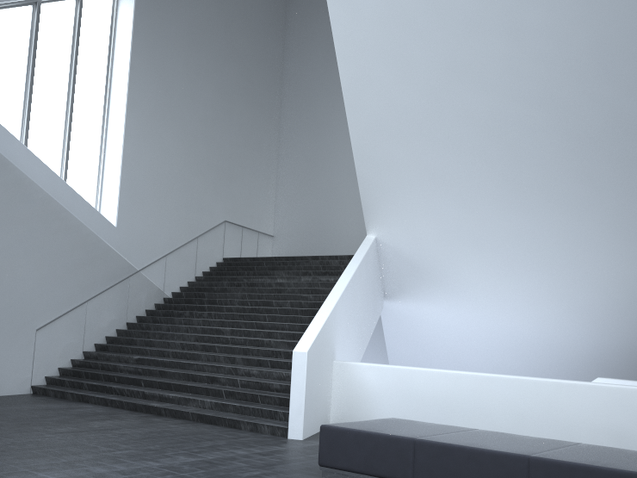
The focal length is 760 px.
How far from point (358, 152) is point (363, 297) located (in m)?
2.92

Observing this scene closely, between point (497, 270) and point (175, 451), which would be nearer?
point (175, 451)

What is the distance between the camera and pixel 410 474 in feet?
24.4

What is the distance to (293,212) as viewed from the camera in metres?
25.2

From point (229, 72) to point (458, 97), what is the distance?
11704 mm

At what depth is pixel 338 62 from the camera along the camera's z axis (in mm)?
13533

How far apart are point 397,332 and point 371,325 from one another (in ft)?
9.70

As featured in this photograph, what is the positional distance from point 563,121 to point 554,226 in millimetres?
2304

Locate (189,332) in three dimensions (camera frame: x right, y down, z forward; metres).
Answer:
(-2.83, 2.04, 16.69)

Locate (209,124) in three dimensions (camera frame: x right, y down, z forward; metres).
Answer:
(-3.09, -3.25, 21.63)

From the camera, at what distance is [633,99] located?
10.5 meters

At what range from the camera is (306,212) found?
81.6 ft

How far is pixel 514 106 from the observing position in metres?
11.9

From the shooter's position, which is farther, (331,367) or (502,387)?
(331,367)

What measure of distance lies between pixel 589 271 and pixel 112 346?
32.4 feet

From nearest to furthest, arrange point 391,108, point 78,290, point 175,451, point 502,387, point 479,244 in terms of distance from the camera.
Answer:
point 175,451 → point 502,387 → point 391,108 → point 479,244 → point 78,290

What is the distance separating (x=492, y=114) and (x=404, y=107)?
1.73m

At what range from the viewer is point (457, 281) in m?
16.1

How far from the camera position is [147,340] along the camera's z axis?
1635 centimetres

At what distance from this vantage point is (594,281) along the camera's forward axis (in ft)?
44.5

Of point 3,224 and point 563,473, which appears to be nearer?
point 563,473

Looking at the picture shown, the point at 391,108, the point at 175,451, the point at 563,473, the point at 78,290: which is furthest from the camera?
the point at 78,290

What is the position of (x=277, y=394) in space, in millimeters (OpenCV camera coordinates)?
(-664, 2528, 12328)
